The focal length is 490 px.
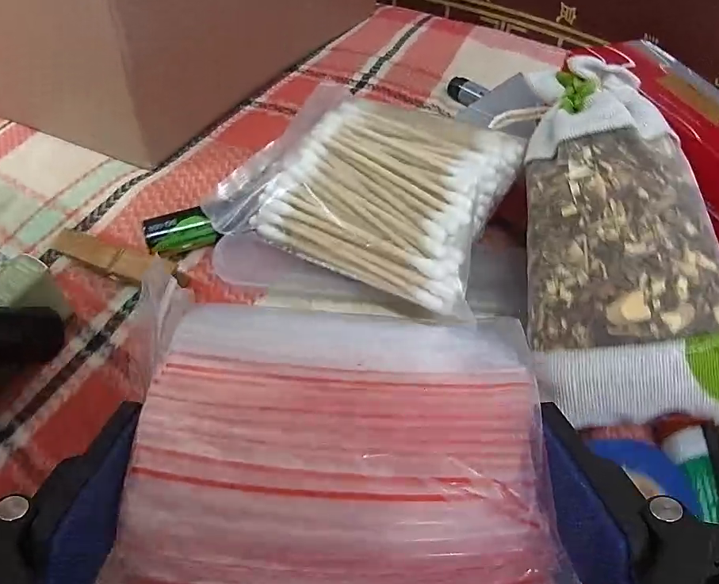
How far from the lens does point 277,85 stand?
0.892 feet

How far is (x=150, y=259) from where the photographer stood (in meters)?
0.16

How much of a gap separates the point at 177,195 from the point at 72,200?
0.06 metres

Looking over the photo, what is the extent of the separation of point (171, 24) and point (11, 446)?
183 millimetres

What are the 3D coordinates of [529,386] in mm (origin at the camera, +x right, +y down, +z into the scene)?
(42, 24, 115)

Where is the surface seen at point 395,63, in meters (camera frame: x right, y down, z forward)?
(0.025, -0.148, 0.294)

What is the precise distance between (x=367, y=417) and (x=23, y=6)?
24.2 centimetres

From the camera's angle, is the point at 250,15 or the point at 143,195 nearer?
the point at 143,195

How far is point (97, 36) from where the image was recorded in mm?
165

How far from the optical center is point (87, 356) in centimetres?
14.9

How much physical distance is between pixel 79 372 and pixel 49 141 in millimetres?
170

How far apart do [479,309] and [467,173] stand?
1.81 inches

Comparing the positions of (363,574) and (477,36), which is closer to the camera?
(363,574)

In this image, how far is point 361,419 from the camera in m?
0.11

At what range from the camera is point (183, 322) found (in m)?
0.12

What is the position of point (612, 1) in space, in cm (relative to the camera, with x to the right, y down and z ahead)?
(20.9, -23.1, 30.8)

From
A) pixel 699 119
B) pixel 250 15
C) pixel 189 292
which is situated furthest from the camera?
pixel 250 15

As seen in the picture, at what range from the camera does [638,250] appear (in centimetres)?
12.3

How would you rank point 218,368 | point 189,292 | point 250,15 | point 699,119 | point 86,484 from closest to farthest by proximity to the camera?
point 86,484 < point 218,368 < point 189,292 < point 699,119 < point 250,15

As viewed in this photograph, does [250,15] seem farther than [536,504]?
Yes

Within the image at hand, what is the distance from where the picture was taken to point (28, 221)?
7.45 inches

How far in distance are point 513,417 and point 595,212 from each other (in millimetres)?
66

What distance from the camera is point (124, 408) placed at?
101 millimetres
